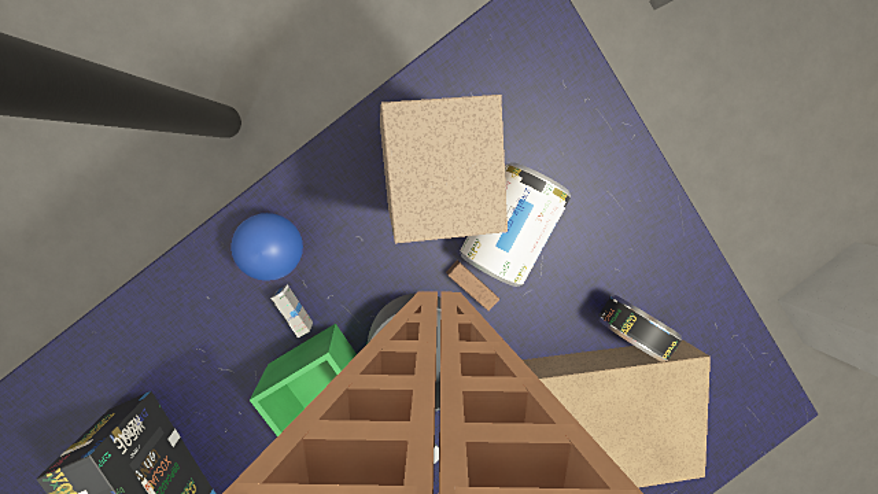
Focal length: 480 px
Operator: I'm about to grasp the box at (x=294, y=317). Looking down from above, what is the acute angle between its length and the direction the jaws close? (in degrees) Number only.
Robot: 60
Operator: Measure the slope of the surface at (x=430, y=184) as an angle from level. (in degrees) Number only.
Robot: 0
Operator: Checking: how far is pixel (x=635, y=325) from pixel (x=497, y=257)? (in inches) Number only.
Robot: 6.6
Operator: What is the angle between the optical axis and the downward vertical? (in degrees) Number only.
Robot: 13
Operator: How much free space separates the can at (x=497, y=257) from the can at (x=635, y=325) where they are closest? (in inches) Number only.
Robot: 4.0
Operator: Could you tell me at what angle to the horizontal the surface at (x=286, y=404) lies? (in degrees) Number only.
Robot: 90
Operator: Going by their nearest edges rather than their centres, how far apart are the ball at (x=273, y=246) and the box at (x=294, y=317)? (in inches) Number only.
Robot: 0.6
